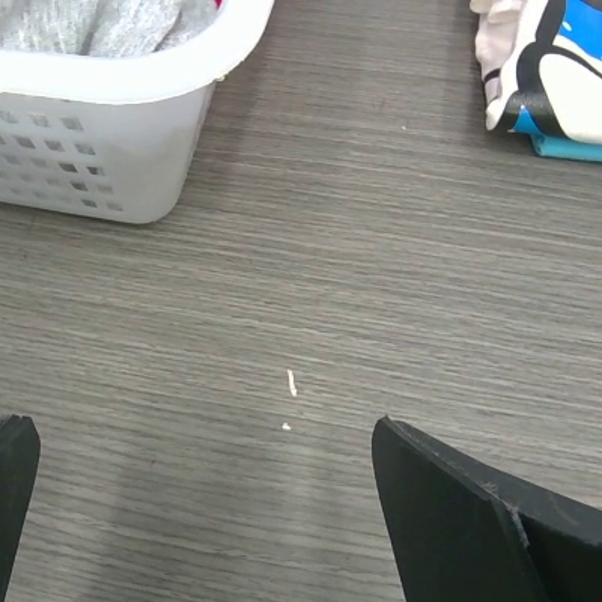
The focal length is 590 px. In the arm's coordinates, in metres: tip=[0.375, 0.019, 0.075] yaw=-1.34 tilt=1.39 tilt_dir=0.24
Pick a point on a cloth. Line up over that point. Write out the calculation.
Cloth: pixel (107, 29)
Spot straight below the gripper: (211, 502)
Offset right in the picture ≈ -0.031 m
Offset up in the picture ≈ 0.127 m
Picture right, in the arm's axes = (cos(yaw), sin(yaw)) = (cos(-1.34), sin(-1.34)) = (0.229, -0.973)
Picture up, in the arm's axes = (-sin(yaw), cos(yaw)) = (0.973, 0.229)
Move = offset right × picture right + offset up × picture up = -0.031 × (0.229, -0.973) + 0.127 × (0.973, 0.229) = (0.116, 0.059) m
Goal = tip + move = (0.375, 0.019) + (0.116, 0.059) = (0.491, 0.078) m
Length of the move = √(0.116² + 0.059²) = 0.130 m
Already lined up (within 0.02 m)? 0.130 ≥ 0.02, so no
